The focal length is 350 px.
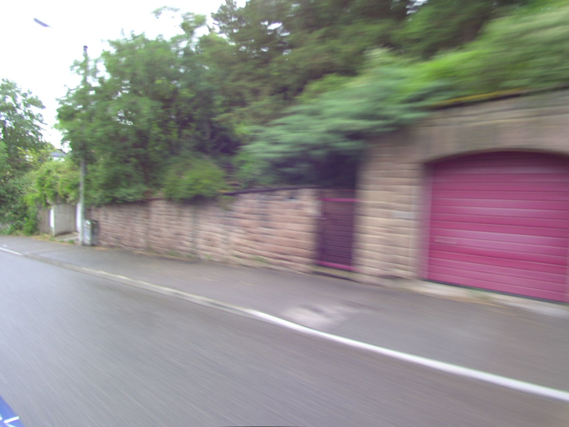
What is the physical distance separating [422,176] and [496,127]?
139cm

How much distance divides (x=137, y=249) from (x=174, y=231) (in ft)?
7.91

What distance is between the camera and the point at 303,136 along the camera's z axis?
7.08 m

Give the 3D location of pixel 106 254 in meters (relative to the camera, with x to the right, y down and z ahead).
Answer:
(-5.93, 1.33, 11.46)

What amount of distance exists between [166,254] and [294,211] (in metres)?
5.21

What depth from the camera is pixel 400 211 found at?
645 cm

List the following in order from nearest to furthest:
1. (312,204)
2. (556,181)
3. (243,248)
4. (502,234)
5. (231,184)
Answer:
(556,181), (502,234), (312,204), (243,248), (231,184)

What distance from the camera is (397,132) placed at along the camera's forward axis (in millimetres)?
6428

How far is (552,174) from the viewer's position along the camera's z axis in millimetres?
5576

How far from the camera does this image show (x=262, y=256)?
27.8 ft

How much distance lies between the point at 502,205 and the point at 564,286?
4.57ft

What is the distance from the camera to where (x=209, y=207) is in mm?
9819

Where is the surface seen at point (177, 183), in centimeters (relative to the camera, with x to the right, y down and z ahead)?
(-318, -87, 1038)

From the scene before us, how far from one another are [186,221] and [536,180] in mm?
8419

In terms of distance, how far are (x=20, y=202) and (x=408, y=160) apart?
28742 millimetres

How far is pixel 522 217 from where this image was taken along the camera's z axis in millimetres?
5783

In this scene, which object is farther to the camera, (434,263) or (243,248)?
(243,248)

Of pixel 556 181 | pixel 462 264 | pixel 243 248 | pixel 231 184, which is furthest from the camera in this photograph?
pixel 231 184

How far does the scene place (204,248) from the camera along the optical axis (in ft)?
32.6

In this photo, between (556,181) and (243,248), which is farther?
(243,248)

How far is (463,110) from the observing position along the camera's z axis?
19.4ft

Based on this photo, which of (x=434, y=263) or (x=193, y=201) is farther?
(x=193, y=201)

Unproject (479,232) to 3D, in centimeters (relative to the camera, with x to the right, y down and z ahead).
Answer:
(325, 31, 613)
